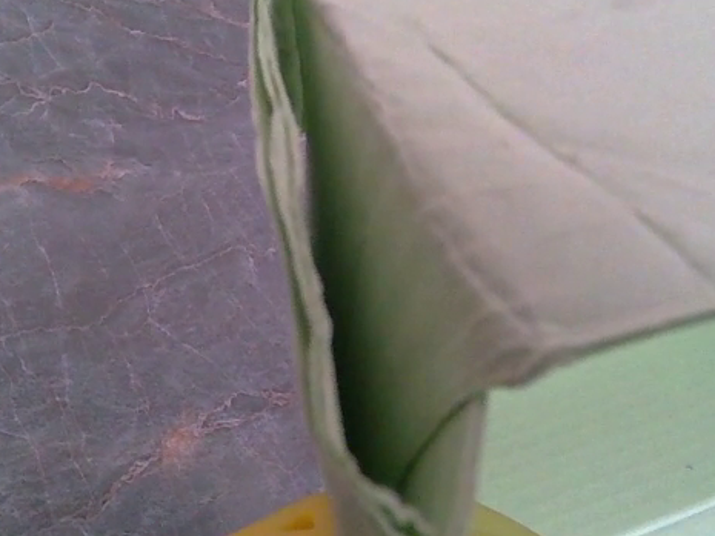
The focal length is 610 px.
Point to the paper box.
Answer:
(565, 134)

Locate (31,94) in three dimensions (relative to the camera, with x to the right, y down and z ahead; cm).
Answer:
(-11.9, -6.3, 22.1)

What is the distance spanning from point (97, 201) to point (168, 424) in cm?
8.5

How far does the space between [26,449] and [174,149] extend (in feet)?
0.432

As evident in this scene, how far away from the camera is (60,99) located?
228 mm

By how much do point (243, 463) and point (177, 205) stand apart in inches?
4.11

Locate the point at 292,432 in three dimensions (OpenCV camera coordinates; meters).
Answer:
(-0.025, 0.064, 0.234)

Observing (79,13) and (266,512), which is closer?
(266,512)

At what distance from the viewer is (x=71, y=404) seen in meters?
0.186

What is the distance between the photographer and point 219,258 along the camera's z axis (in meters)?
0.245

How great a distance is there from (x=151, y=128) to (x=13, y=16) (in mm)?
63

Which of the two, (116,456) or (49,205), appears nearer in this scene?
(116,456)

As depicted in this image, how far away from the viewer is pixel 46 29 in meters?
0.237

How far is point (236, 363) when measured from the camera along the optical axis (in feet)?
0.755

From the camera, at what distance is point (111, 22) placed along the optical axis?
10.22 inches

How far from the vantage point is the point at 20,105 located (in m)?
0.216

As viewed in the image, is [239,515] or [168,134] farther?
[168,134]

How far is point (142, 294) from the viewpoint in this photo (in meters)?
0.217
